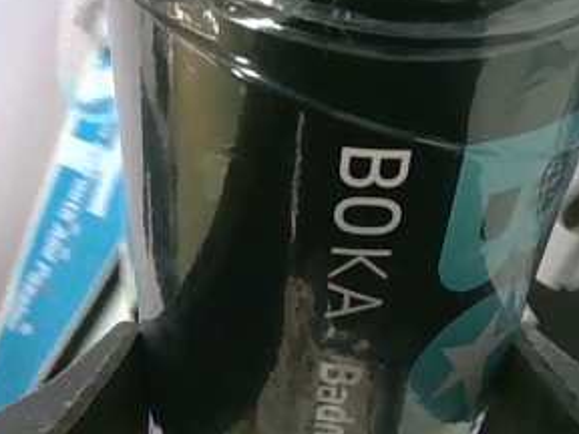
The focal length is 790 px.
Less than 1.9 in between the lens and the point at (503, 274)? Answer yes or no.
no
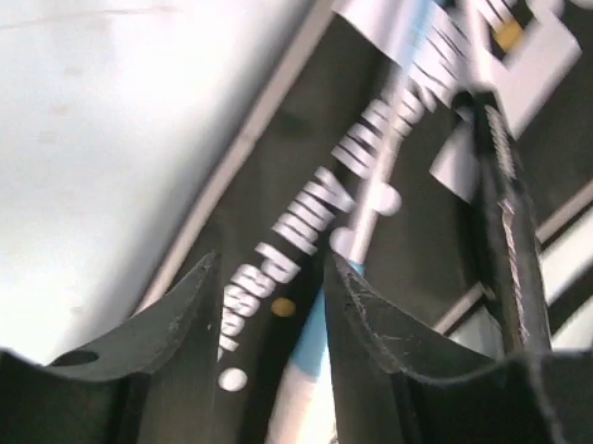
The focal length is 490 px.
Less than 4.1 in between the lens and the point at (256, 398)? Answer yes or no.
no
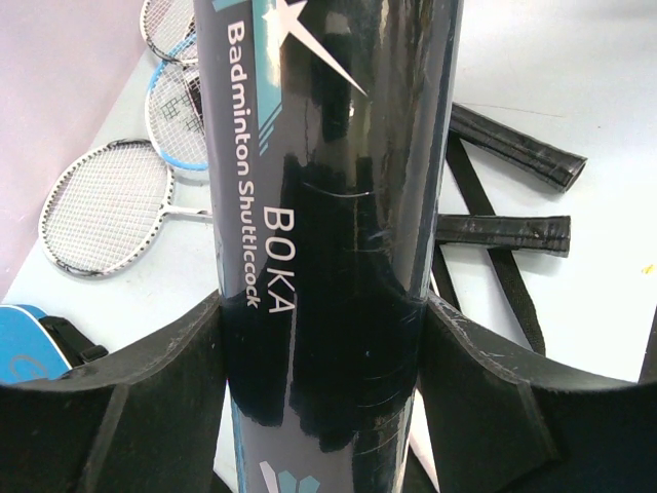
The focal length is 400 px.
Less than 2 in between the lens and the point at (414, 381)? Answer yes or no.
no
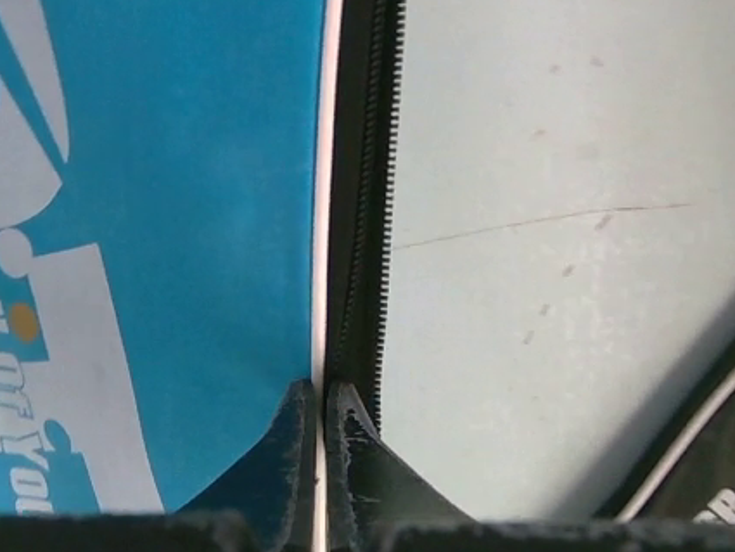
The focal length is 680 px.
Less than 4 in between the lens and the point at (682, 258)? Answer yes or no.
no
